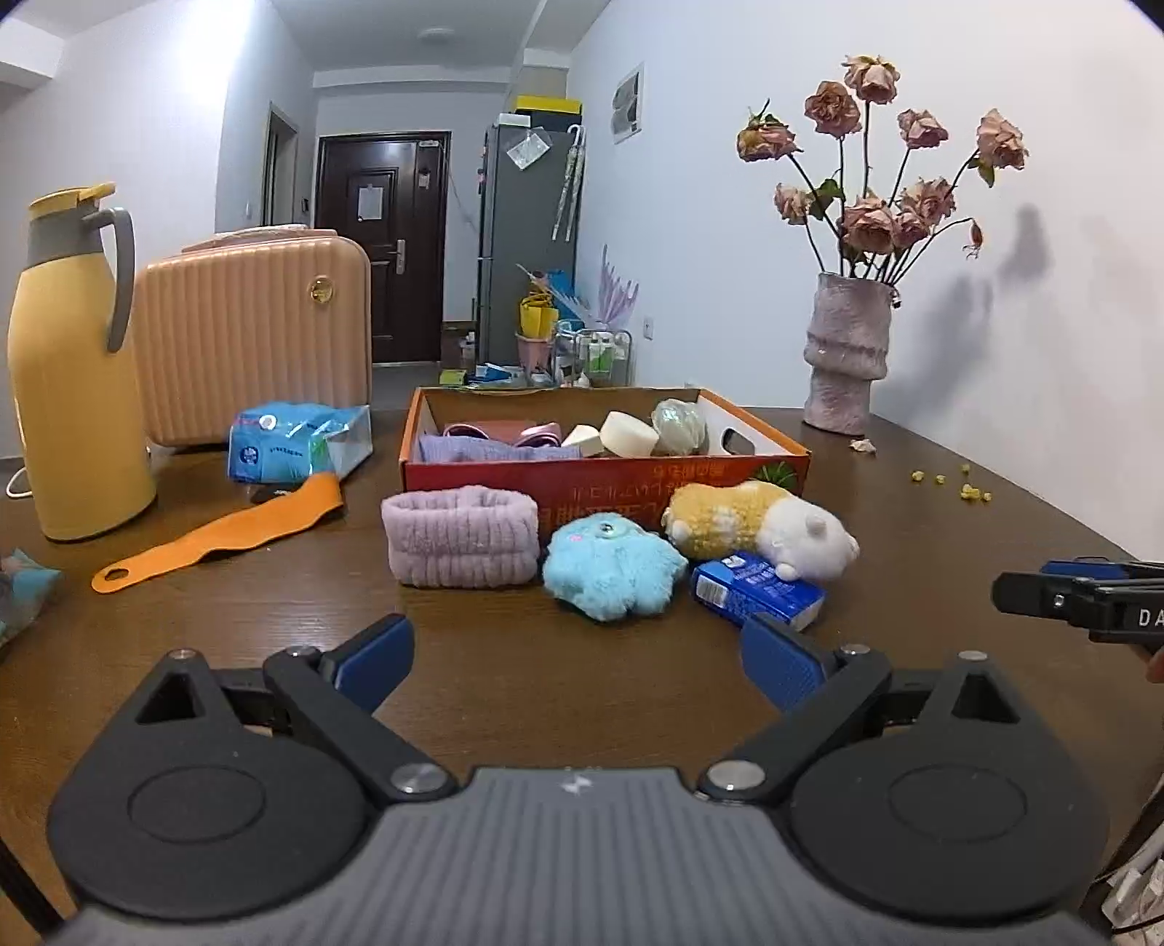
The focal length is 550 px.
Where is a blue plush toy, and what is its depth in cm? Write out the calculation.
Position in the image: (612, 568)
Edge pixels: (551, 538), (670, 601)
Size in pixels = sqrt((670 - 551)**2 + (601 - 538)**2) = 135 px
True size ~ 8.4 cm
Distance = focal length * true size / size in pixels = 550 * 8.4 / 135 = 34.2 cm
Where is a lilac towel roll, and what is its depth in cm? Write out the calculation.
Position in the image: (463, 539)
Edge pixels: (388, 545), (537, 532)
Size in pixels = sqrt((537 - 388)**2 + (545 - 532)**2) = 150 px
True size ~ 9.5 cm
Distance = focal length * true size / size in pixels = 550 * 9.5 / 150 = 34.8 cm
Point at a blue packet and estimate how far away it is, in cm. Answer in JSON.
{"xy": [292, 452], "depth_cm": 46.2}
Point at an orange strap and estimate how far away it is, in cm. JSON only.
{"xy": [219, 535], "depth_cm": 36.9}
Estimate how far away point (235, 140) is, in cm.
201.8
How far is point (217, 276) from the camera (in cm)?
46.7
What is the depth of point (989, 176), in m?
0.488
